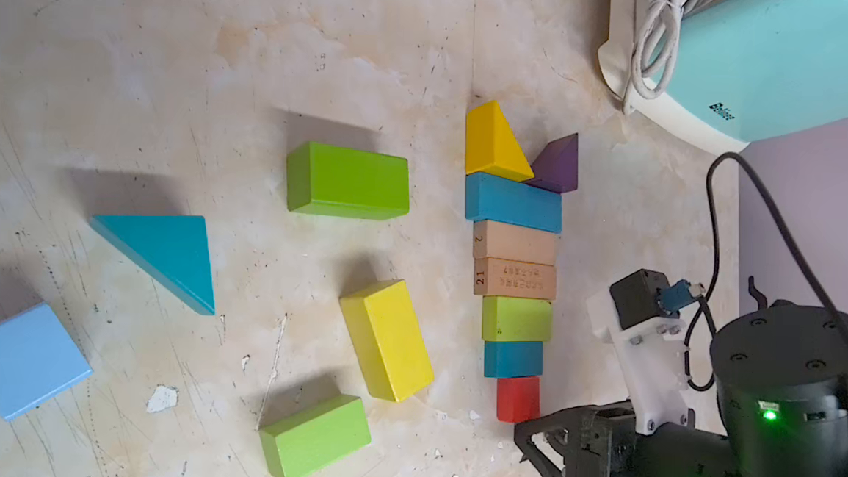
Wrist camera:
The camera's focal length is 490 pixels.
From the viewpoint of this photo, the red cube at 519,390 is 359 mm away.
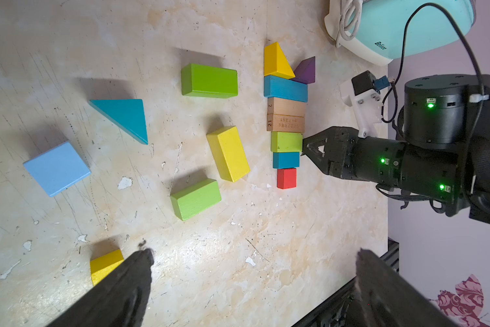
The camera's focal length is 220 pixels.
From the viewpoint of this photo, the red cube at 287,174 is 350 mm away.
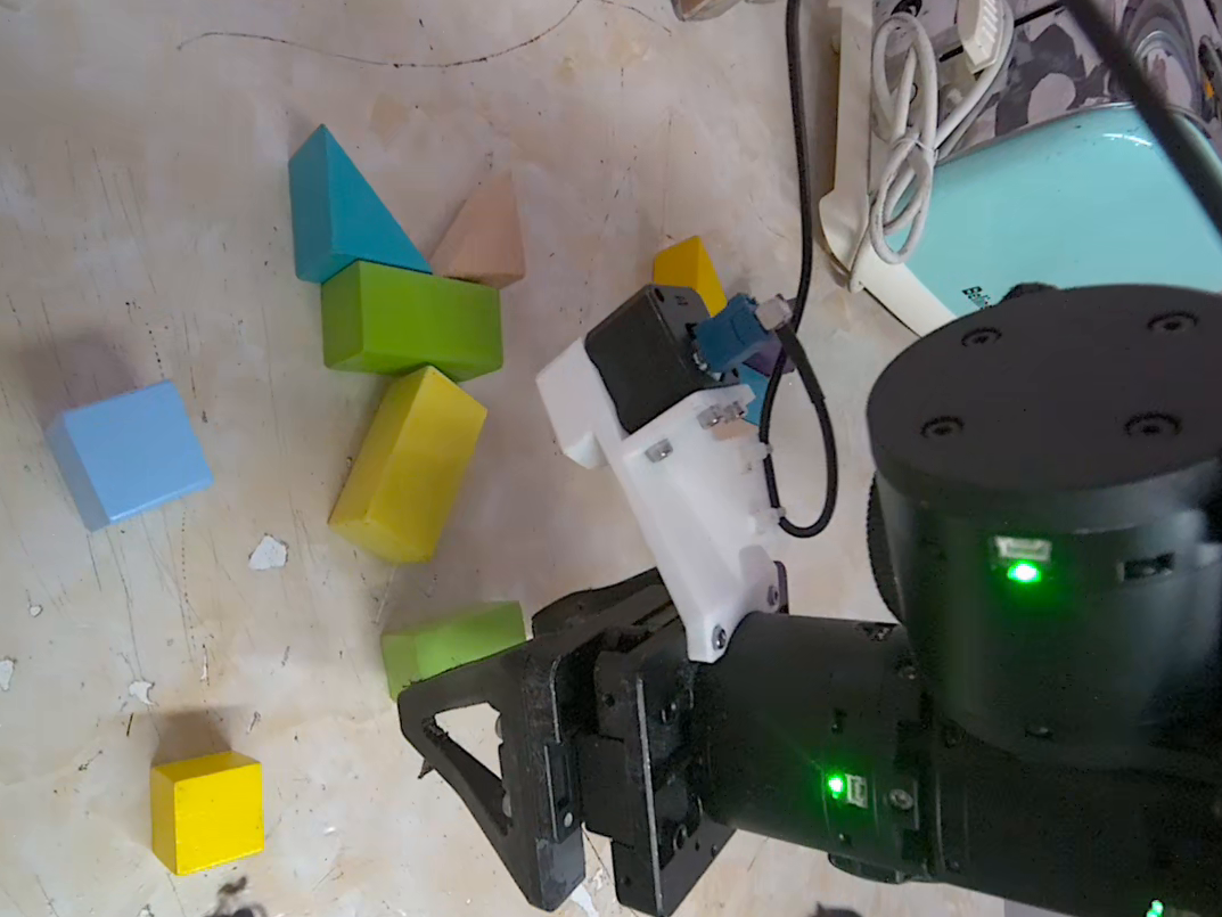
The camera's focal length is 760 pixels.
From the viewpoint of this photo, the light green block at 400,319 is 266 mm away.
